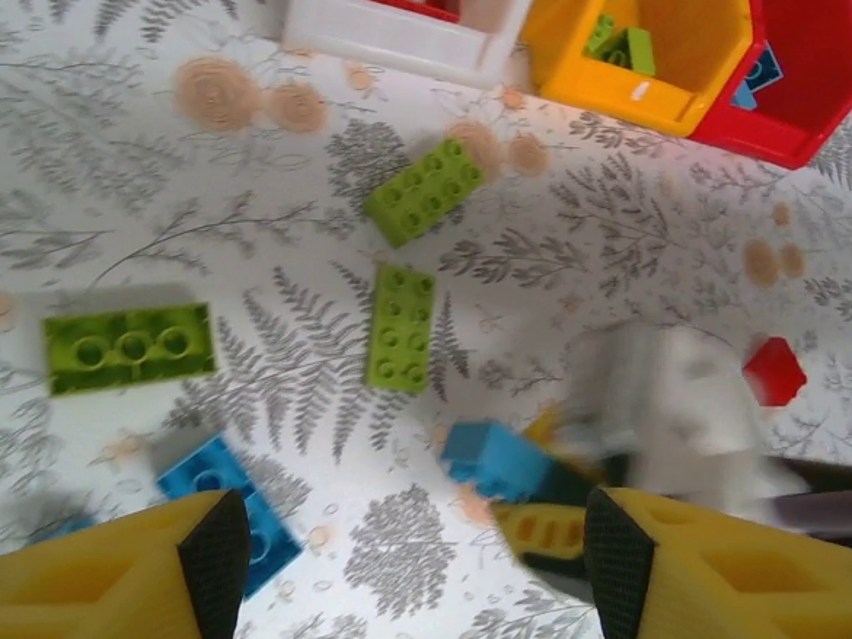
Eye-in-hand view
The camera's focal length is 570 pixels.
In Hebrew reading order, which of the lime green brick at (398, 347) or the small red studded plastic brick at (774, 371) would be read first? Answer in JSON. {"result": "the small red studded plastic brick"}
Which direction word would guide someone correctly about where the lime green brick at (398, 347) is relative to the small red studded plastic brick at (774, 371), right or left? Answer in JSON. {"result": "left"}
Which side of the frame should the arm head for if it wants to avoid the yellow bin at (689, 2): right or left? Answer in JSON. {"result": "left"}
